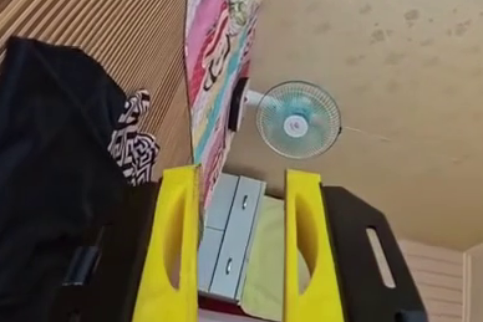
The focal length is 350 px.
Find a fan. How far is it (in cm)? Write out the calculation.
Location: (298, 118)
Endpoints: (257, 126), (338, 113)
Size in the image = √((338 − 257)² + (126 − 113)²) = 82 px
Physical size ≈ 34.9 cm
Distance = focal length × physical size / size in the image = 350 × 34.9 / 82 = 149.0 cm
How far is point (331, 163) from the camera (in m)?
2.238
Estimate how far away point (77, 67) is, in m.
0.240
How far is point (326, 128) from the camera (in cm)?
144.9
